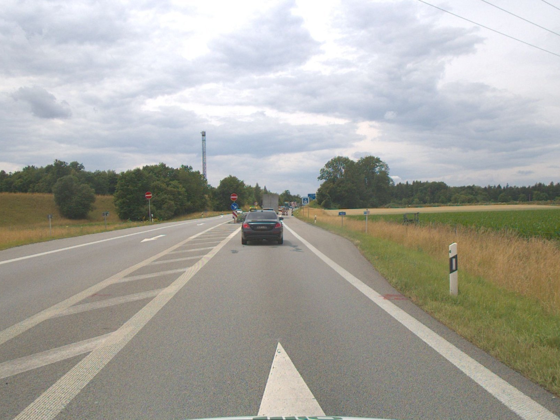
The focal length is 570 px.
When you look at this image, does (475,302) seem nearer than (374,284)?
Yes

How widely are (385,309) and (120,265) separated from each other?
8.81 metres

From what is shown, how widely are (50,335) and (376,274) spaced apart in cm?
839

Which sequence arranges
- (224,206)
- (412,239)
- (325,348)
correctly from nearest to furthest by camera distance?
(325,348), (412,239), (224,206)

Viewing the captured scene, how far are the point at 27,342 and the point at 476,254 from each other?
54.8 feet

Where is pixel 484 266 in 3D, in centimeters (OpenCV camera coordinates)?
(584, 155, 1630)

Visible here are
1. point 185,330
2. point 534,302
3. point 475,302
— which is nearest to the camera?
point 185,330

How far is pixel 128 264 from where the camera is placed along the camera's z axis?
15503 millimetres

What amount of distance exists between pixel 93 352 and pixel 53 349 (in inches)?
17.5

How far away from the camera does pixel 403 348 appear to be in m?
6.46

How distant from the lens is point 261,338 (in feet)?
22.1

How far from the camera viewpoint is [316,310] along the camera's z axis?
8502mm

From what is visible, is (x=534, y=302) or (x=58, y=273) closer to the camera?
(x=534, y=302)

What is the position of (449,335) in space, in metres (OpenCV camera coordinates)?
(2.07, 1.46, 6.99)

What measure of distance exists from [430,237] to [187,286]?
15160 millimetres

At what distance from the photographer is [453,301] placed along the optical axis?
8.79 metres

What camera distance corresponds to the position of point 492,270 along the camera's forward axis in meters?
15.5

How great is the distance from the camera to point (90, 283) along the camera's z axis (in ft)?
37.4

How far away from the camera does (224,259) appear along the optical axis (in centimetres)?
1692

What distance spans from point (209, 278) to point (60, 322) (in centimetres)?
505

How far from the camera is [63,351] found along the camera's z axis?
5920 mm

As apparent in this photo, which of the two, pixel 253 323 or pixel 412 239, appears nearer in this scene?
pixel 253 323

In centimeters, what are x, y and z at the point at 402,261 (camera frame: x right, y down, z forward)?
(312, 126, 1444)
